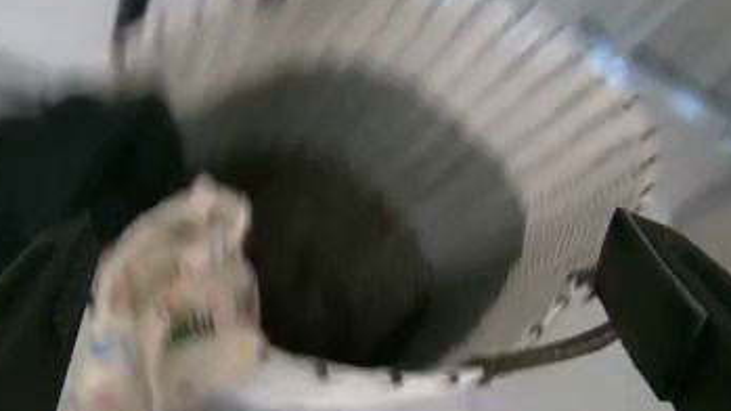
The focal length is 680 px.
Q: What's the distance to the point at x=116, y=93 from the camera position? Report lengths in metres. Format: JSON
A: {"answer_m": 0.420}
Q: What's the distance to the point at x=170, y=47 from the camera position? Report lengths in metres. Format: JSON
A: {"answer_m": 0.454}
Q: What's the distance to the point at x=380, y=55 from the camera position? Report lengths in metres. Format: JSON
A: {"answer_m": 0.673}
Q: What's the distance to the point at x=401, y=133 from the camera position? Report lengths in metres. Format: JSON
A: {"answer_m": 0.759}
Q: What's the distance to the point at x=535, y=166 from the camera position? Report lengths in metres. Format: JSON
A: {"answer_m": 0.715}
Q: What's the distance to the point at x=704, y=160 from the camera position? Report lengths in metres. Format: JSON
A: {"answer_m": 1.469}
